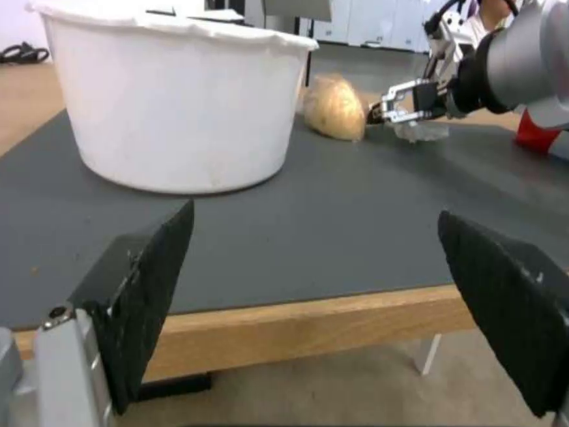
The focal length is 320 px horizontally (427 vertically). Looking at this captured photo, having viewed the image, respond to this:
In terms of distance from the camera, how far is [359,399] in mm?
1092

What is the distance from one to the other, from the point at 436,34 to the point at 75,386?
49.4 cm

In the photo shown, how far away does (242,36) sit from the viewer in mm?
218

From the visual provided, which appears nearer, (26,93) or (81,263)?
(81,263)

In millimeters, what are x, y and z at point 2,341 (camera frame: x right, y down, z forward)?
(-63, 21, 70)

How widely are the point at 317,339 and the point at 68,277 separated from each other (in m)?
0.143

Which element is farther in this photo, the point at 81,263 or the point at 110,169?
the point at 110,169

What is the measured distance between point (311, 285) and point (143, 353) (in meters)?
0.118

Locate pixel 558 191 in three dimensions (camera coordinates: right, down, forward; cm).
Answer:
(35.4, -2.1, 39.6)

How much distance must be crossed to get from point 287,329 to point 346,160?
25.2cm

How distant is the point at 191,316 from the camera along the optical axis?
16.8 centimetres

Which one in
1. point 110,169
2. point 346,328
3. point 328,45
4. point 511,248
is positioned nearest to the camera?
point 511,248

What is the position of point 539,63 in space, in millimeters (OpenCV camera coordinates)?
(237, -104, 287)

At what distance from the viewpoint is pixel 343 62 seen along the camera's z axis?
295.5 centimetres

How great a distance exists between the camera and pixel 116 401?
80 millimetres

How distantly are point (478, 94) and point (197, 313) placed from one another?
0.361 metres

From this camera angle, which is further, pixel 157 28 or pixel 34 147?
pixel 34 147

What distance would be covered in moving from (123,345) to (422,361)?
4.291ft

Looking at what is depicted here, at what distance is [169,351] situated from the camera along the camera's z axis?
0.164 metres

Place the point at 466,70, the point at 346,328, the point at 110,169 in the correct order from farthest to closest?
the point at 466,70 > the point at 110,169 > the point at 346,328

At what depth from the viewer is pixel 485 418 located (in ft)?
3.588

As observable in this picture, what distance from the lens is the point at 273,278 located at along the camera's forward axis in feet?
0.648

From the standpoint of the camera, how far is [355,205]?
29.6cm
